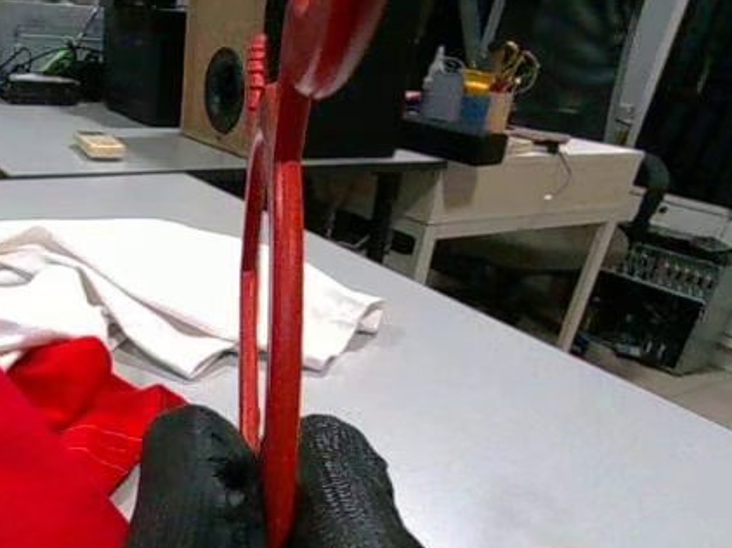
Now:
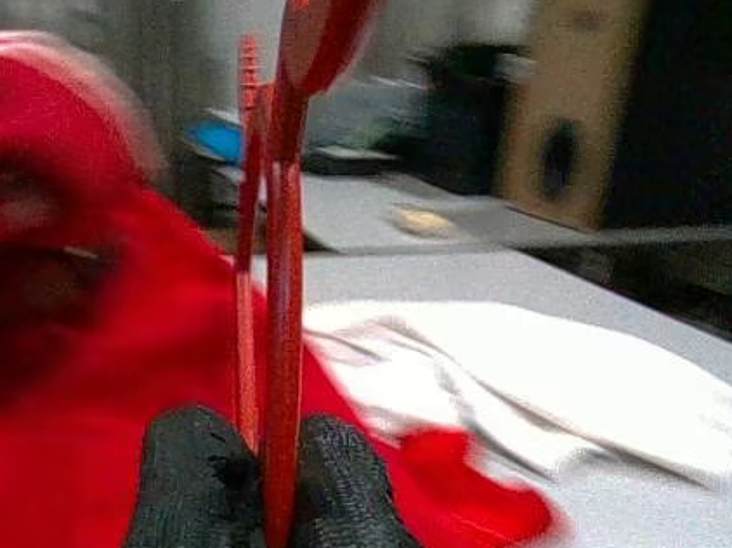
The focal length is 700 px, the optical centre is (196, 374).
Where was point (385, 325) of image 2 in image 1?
[37, 241]
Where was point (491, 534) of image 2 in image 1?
[123, 436]
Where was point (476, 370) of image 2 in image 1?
[127, 283]
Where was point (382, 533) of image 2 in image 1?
on the gripper
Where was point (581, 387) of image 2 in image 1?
[222, 293]
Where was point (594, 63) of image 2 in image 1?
out of view
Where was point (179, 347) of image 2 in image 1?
out of view
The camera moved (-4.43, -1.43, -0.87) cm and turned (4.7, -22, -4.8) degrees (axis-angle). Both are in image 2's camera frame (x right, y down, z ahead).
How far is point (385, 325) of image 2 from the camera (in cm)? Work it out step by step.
Same point in image 1: (37, 241)
Lens distortion: small
Corrected for the turn = (37, 241) rotated by (-4.7, 22, 4.8) degrees = (319, 300)
Shift in x = 319 - 385 = -66 px
Pixels from centre = 319 - 196 = 123 px
Depth = (focal length * move right - pixels from centre * move ahead) / shift = (700 * (-4.43) - 123 * (-0.87)) / (-66) = (-3101 - (-107.01)) / (-66) = -2993.99 / (-66) = 45.4 cm
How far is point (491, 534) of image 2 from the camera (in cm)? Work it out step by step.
Same point in image 1: (123, 436)
Lens distortion: small
Corrected for the turn = (123, 436) rotated by (-4.7, 22, 4.8) degrees = (390, 503)
Shift in x = 390 - 491 = -101 px
Pixels from centre = 390 - 196 = 194 px
Depth = (focal length * move right - pixels from centre * move ahead) / shift = (700 * (-4.43) - 194 * (-0.87)) / (-101) = (-3101 - (-168.78)) / (-101) = -2932.22 / (-101) = 29.0 cm
